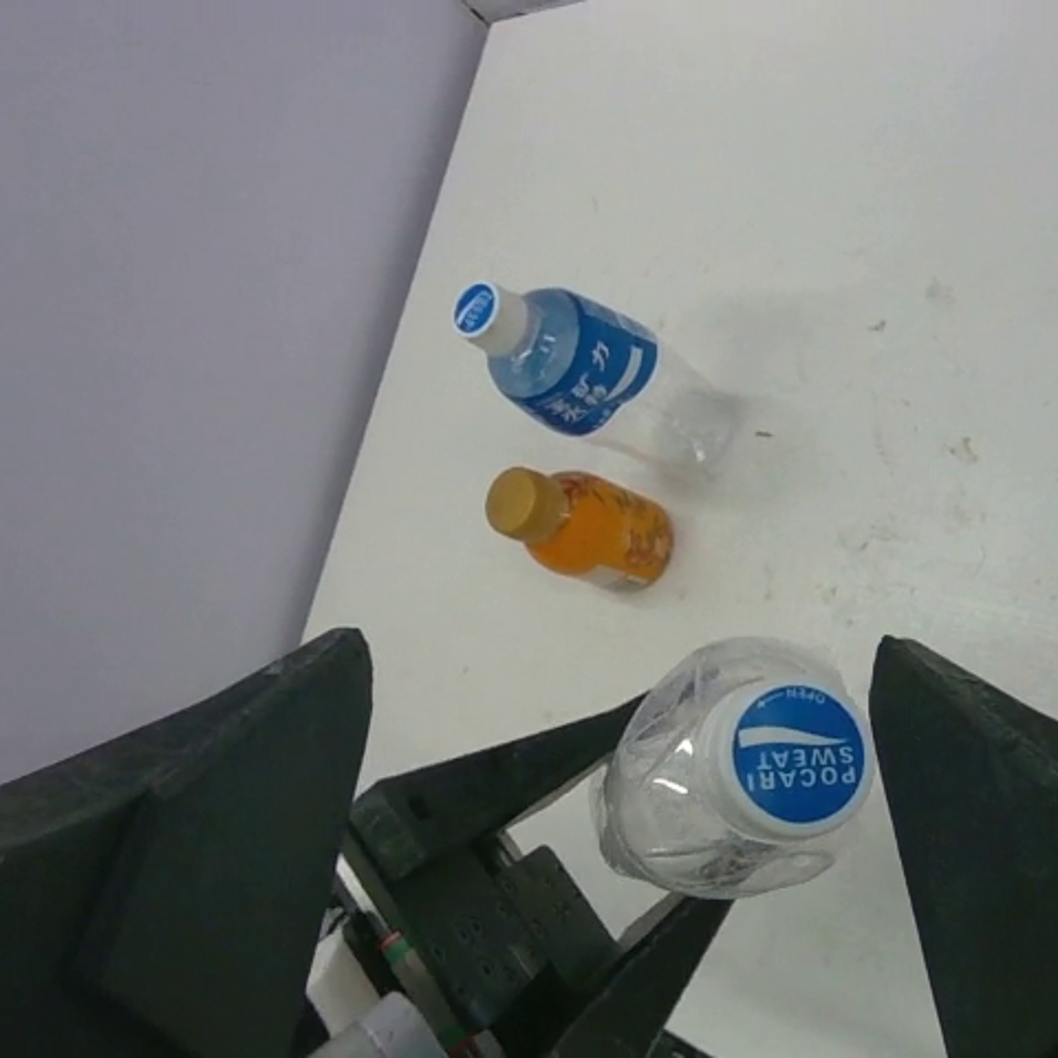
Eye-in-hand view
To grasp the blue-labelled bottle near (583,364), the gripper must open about seven centimetres.
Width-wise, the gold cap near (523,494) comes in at four centimetres.
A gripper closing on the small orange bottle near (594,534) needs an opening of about six centimetres.
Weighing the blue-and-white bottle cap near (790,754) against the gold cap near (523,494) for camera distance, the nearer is the blue-and-white bottle cap.
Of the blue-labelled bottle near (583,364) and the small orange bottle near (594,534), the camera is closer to the blue-labelled bottle.
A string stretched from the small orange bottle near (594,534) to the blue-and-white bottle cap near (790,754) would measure thirty-nine centimetres.
